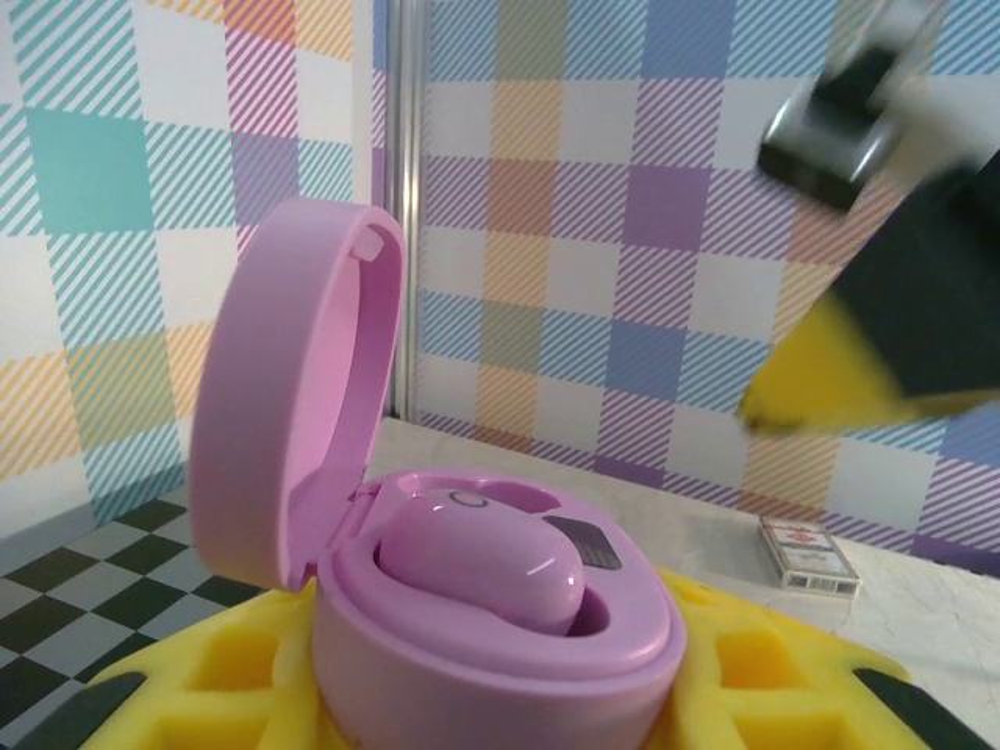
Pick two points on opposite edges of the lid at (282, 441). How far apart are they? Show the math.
True span ≈ 3.9 cm
Endpoints: (254, 582), (330, 203)
Span in pixels = sqrt((330 - 254)^2 + (582 - 203)^2) = 387 px
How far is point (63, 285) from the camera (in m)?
0.466
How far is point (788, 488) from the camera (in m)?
0.685
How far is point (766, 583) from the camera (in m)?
0.514
